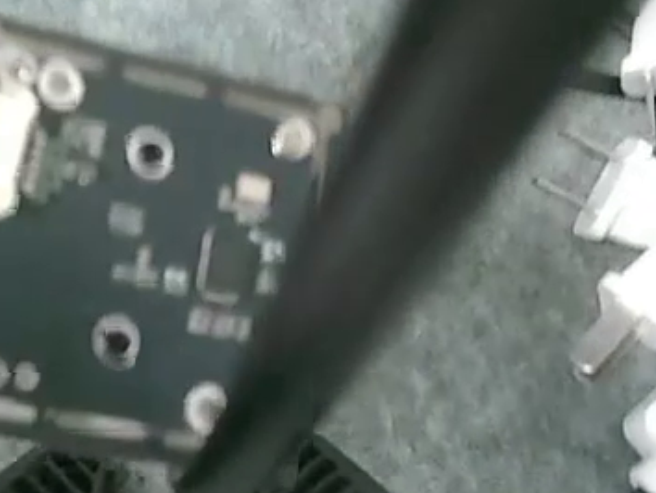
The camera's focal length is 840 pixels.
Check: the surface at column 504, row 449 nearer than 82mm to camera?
no
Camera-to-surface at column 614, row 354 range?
208mm
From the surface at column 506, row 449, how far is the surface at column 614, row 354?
33mm
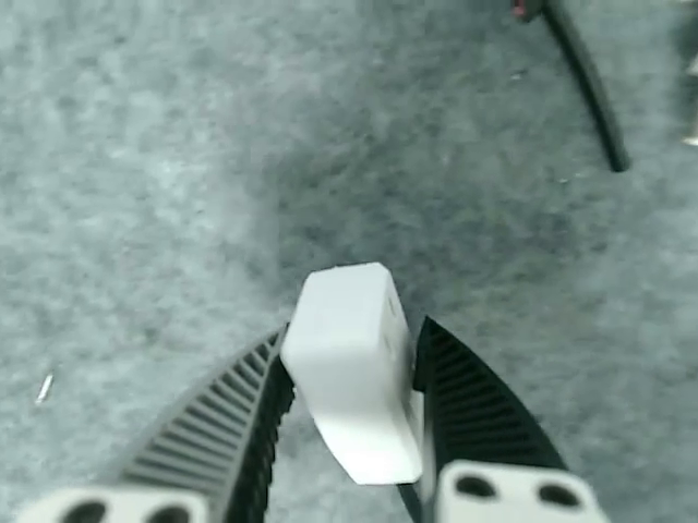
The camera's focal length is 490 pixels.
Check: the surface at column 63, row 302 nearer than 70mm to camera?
no
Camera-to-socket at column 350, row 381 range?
99mm
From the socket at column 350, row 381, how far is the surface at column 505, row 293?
48mm
